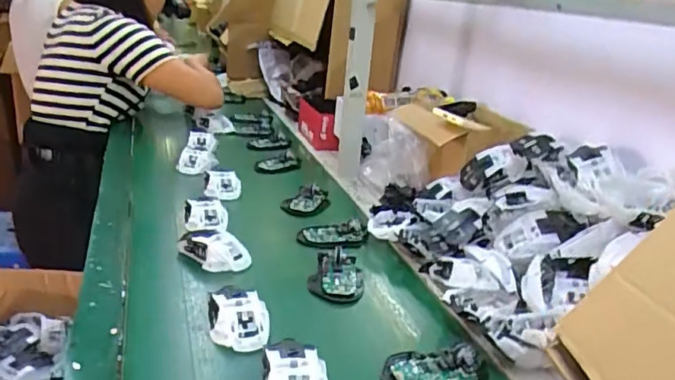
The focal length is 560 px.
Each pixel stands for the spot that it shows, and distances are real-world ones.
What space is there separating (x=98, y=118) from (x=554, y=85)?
971mm

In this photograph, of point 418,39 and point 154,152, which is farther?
point 418,39

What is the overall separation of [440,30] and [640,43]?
0.567m

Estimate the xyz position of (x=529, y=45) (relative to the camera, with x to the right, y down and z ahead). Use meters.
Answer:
(0.300, -0.227, 0.883)

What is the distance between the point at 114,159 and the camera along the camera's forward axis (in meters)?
1.082

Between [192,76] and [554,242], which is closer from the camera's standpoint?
[554,242]

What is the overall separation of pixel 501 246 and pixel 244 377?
15.62 inches

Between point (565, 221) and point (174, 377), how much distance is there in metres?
0.541

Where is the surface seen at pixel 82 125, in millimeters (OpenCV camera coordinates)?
(-588, -148, 1269)

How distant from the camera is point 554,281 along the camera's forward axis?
2.332 feet

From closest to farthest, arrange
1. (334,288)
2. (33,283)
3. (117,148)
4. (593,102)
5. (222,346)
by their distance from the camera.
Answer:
(222,346) → (334,288) → (593,102) → (33,283) → (117,148)

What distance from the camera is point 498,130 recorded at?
0.979m

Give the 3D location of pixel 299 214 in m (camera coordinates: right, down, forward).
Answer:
(-0.066, 0.043, 0.961)

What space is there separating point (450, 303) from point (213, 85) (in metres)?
0.883

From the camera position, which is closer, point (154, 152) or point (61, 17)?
point (154, 152)

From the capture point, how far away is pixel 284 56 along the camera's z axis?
5.409 ft

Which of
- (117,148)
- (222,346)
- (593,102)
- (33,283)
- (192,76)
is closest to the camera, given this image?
(222,346)

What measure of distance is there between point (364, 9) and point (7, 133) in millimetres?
1506

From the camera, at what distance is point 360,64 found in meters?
1.068

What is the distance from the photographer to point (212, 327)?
2.059 feet

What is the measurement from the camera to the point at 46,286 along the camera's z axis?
1006 mm

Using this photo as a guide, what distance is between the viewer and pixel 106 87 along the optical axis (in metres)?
1.261

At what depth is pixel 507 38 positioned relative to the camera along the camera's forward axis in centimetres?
95.1
